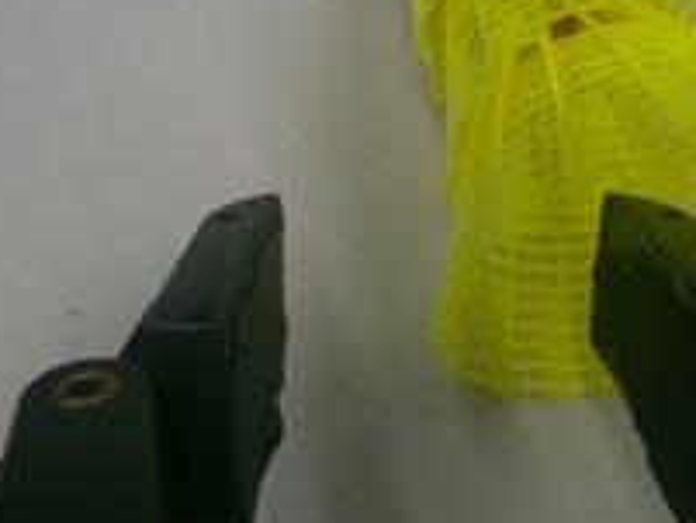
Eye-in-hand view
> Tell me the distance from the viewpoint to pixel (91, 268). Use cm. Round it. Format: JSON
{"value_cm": 12}
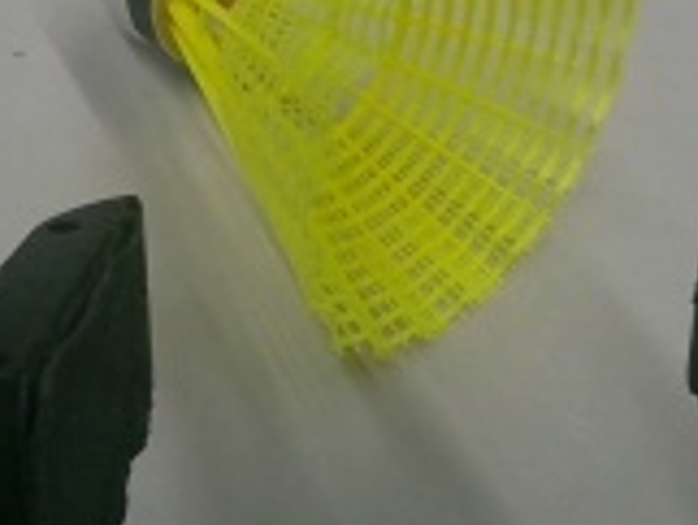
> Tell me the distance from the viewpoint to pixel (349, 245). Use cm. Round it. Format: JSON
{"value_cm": 14}
